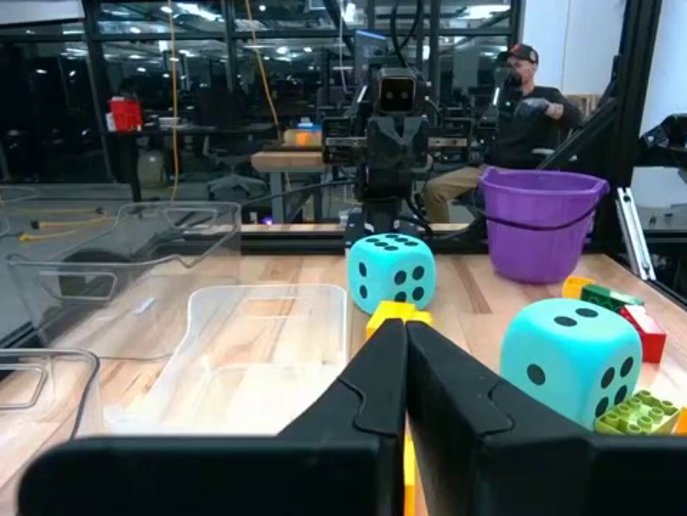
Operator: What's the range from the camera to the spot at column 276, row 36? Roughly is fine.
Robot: Looks like 437 cm.
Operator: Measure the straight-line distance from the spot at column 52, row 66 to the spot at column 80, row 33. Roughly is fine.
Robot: Approximately 46 cm.
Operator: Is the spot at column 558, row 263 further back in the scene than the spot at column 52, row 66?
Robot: no
